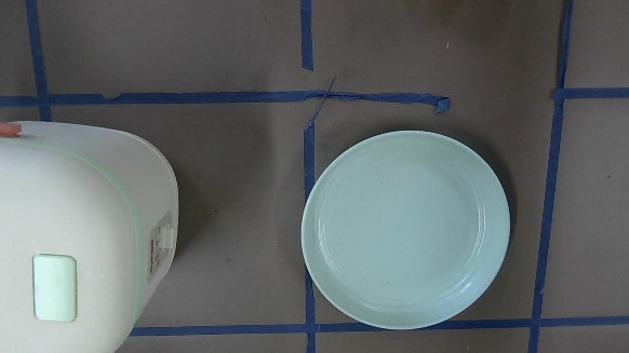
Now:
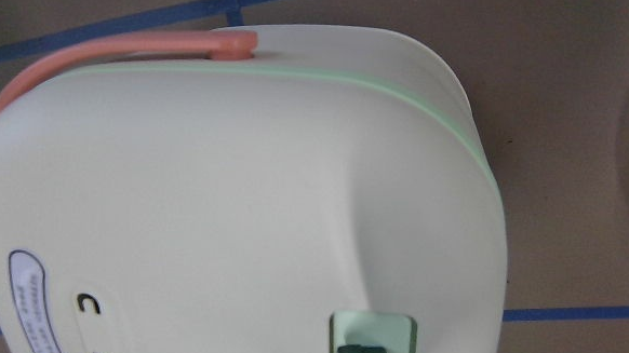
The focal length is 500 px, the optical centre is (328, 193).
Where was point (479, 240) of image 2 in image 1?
[125, 234]
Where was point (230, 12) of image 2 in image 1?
[43, 106]
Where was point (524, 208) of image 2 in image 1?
[225, 254]
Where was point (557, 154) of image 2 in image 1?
[242, 221]
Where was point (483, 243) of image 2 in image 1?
[128, 236]
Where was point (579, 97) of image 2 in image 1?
[253, 188]
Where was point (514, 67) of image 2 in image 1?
[217, 166]
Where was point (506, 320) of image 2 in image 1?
[215, 333]
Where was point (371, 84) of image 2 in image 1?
[81, 157]
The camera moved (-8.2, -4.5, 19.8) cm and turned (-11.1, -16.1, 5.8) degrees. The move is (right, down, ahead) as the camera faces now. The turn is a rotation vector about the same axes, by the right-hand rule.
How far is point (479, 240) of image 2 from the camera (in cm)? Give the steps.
In image 1: (125, 234)
Lens distortion: small
With the camera's turn undone = (125, 234) rotated by (11.1, 16.1, -5.8) degrees = (276, 149)
Shift in x = 276 - 479 = -203 px
Pixels from centre = 276 - 328 = -52 px
Depth = (focal length × move right - pixels from centre × move ahead) / shift = (500 × (-8.2) - (-52) × 19.8) / (-203) = (-4100 - (-1029.6)) / (-203) = -3070.4 / (-203) = 15.1 cm
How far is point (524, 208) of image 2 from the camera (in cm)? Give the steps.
In image 1: (225, 254)
Lens distortion: small
With the camera's turn undone = (225, 254) rotated by (11.1, 16.1, -5.8) degrees = (369, 159)
Shift in x = 369 - 524 = -155 px
Pixels from centre = 369 - 328 = 41 px
Depth = (focal length × move right - pixels from centre × move ahead) / shift = (500 × (-8.2) - 41 × 19.8) / (-155) = (-4100 - 811.8) / (-155) = -4911.8 / (-155) = 31.7 cm
